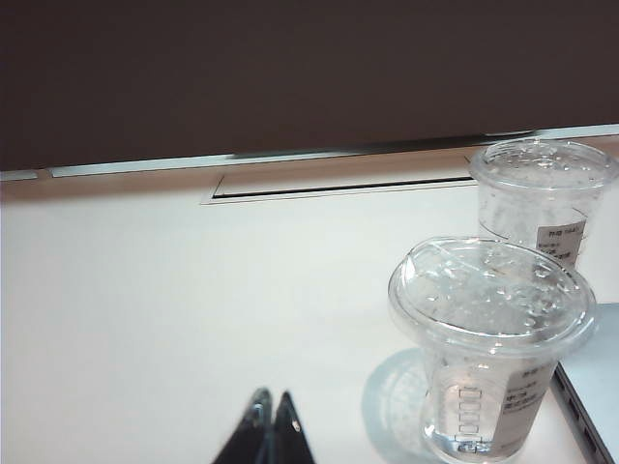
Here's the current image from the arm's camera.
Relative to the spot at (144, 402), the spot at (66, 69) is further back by 34.3 centimetres.
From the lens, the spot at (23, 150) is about 71.9 centimetres away.
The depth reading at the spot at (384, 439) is 26.7 centimetres.
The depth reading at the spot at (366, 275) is 42.0 centimetres.
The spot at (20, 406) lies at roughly 31.5 centimetres from the camera.
